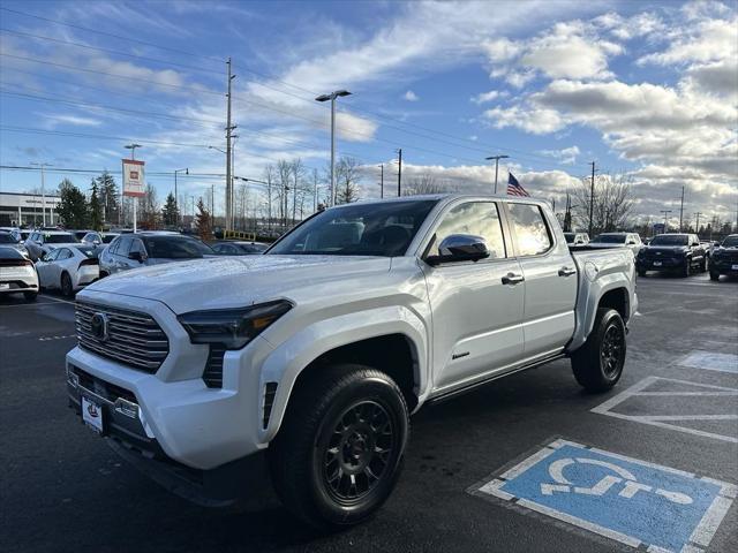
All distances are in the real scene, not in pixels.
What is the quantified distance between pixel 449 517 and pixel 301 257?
1940mm

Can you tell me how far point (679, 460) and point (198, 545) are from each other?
11.1ft

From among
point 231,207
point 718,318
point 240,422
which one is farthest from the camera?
point 231,207

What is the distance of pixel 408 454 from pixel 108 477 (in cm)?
211

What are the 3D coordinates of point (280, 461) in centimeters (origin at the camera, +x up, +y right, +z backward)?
(-93, -44, -284)

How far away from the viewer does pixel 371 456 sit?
3234 mm

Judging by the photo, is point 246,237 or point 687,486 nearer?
point 687,486

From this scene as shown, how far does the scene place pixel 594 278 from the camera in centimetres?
551

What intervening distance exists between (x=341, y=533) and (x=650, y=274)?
26050 mm

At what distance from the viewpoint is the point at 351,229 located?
14.5 ft

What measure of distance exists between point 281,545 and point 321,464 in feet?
1.74

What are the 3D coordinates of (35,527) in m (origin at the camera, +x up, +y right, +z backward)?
(-1.41, -1.88, -3.19)

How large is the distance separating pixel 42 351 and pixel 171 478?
20.7 ft

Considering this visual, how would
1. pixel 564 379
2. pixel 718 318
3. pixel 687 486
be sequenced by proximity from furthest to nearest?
pixel 718 318
pixel 564 379
pixel 687 486

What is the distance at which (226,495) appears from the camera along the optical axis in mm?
2697

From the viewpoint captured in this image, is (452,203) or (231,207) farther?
(231,207)

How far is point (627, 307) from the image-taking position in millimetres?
6254

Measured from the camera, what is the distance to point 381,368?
3.63m

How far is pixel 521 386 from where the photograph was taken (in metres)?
6.16

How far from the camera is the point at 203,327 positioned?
273cm

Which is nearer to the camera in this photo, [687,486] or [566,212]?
[687,486]

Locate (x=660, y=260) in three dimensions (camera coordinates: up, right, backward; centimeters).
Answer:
(67, 1244, -2420)

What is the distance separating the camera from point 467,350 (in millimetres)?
3965
